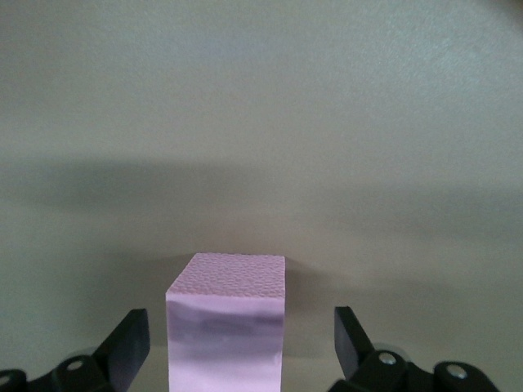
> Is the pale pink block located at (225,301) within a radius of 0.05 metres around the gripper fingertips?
Yes.
